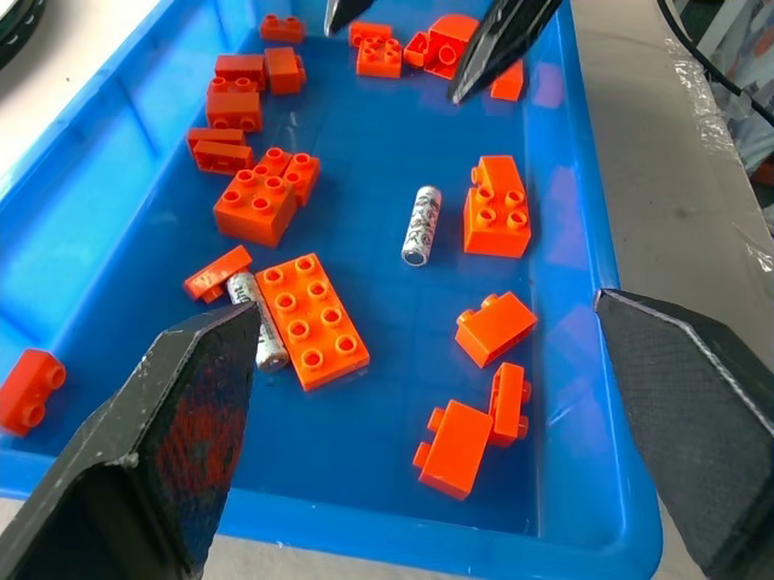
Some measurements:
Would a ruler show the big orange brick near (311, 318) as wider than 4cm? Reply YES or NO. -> NO
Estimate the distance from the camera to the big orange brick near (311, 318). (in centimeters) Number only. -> 20.6
